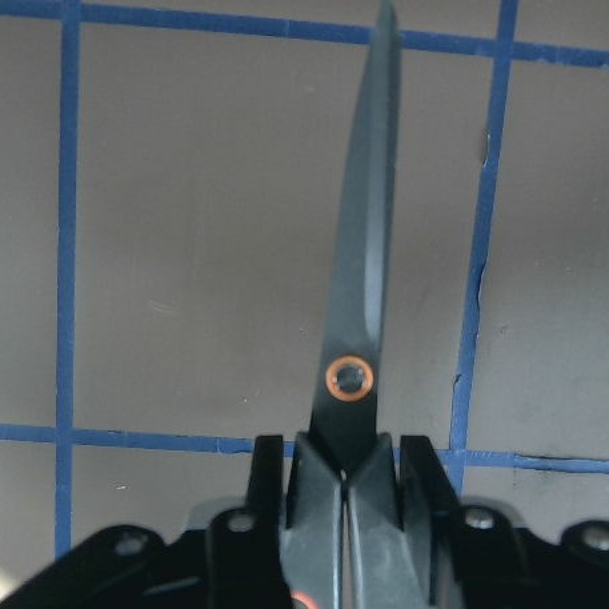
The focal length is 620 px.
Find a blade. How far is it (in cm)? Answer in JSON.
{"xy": [347, 393], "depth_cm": 14.0}
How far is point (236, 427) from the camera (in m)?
0.377
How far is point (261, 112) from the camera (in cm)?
34.9
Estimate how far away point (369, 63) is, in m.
0.134
